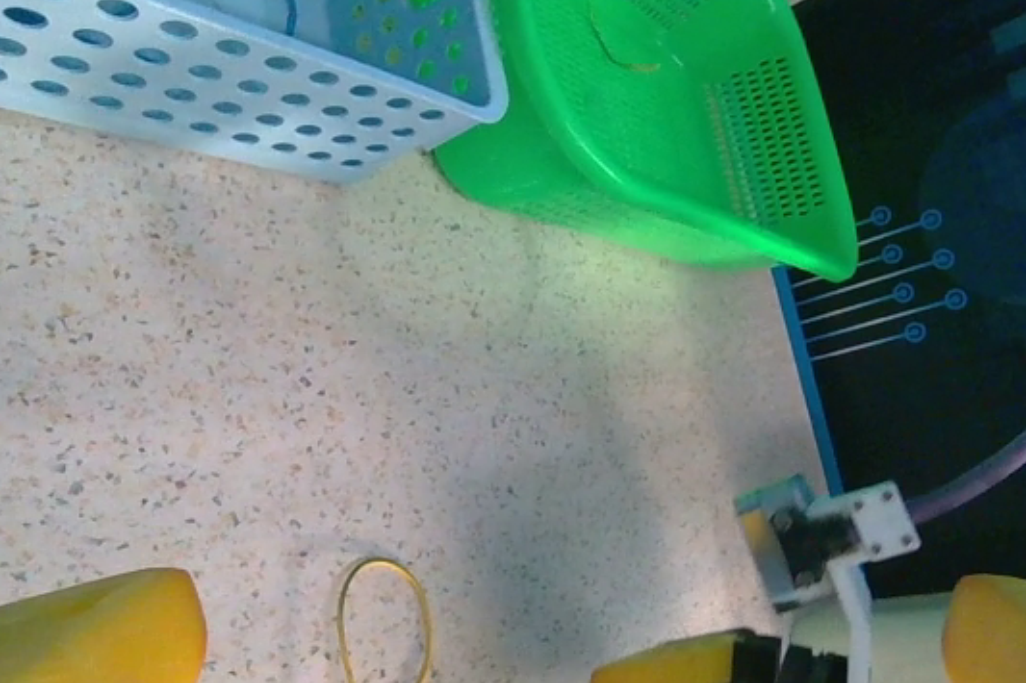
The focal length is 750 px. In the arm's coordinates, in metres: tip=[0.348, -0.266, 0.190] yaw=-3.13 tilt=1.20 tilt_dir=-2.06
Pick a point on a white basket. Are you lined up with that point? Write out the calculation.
White basket: at (52, 37)
Going straight down, the gripper lands at: (43, 669)
Gap right in the image: about -0.059 m
Gap up in the image: about 0.142 m
Image right, in the arm's axes = (cos(yaw), sin(yaw)) = (cos(-3.13), sin(-3.13)) = (-1.000, -0.012)
Image up, in the arm's axes = (-sin(yaw), cos(yaw)) = (0.012, -1.000)
Move = gap right * image right + gap up * image up = -0.059 * (-1.000, -0.012) + 0.142 * (0.012, -1.000) = (0.061, -0.141) m
Target = tip + move = (0.348, -0.266) + (0.061, -0.141) = (0.409, -0.407) m
Distance to move = sqrt(0.061^2 + (-0.141)^2) = 0.154 m
Lined up (within 0.02 m)? 0.154 >= 0.02, so no
